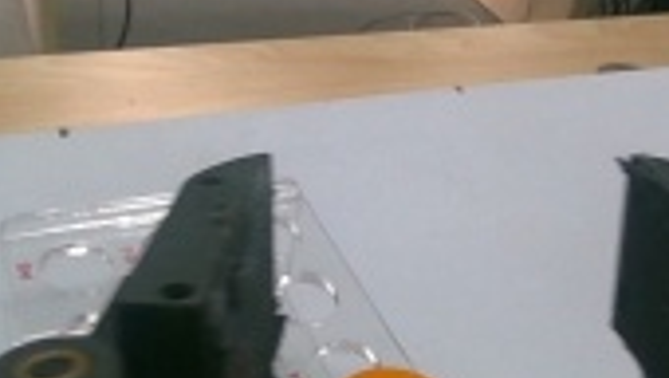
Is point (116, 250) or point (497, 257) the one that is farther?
point (497, 257)

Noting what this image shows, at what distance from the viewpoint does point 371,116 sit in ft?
1.357

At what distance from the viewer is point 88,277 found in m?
0.201

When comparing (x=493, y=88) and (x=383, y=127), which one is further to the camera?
(x=493, y=88)

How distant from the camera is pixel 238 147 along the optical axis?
1.231 feet

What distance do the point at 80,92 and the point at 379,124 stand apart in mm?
150

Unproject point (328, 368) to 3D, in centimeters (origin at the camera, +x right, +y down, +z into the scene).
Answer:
(-0.1, 4.0, 19.1)

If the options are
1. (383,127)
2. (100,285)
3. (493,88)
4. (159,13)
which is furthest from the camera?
(159,13)

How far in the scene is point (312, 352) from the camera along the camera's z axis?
7.56 inches

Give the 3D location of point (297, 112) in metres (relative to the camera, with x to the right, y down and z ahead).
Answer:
(-0.017, -0.036, 0.406)

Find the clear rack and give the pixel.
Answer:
(60, 257)

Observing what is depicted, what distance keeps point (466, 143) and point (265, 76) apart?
0.406ft

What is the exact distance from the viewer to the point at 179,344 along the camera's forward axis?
7.6 centimetres

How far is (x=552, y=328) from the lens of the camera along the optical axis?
31.1cm

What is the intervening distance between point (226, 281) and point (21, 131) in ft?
1.121

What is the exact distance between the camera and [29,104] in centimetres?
41.4

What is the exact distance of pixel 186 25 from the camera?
1.912 metres

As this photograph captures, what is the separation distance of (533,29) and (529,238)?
25.9 centimetres
